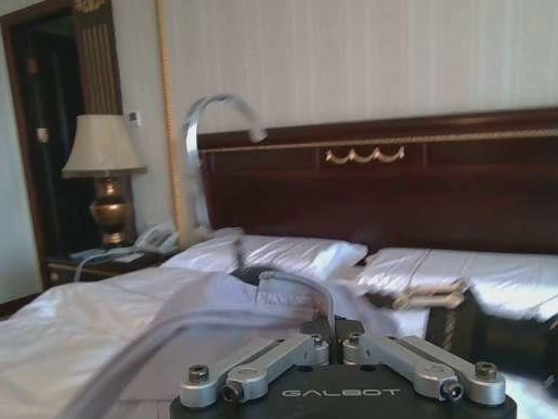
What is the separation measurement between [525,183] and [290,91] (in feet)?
3.611

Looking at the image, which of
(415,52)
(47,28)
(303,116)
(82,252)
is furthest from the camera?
(47,28)

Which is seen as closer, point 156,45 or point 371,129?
point 371,129

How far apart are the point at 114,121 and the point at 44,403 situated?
1795 mm

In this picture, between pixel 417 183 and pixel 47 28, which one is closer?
pixel 417 183

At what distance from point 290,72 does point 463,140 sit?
862 millimetres

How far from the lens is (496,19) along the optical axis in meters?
1.557

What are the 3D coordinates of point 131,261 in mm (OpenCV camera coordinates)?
(-714, 254, 2121)

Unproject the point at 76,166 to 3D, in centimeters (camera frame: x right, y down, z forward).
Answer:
(-106.5, -22.5, 234.3)

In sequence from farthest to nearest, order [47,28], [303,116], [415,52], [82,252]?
1. [47,28]
2. [82,252]
3. [303,116]
4. [415,52]

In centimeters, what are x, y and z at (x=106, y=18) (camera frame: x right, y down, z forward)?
(-100.8, -111.9, 262.1)

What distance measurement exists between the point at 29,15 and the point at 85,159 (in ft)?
4.605

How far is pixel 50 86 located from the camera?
337.3cm

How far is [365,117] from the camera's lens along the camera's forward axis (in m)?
1.871

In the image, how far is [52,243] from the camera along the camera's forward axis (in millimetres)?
3450

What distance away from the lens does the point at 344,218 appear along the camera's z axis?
1928mm

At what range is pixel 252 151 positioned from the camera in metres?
2.145

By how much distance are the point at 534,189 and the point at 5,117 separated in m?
3.472

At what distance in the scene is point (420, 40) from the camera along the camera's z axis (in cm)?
170.9

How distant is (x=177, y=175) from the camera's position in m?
2.509

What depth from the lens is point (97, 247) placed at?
2464mm

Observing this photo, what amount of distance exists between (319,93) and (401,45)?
40.9 cm
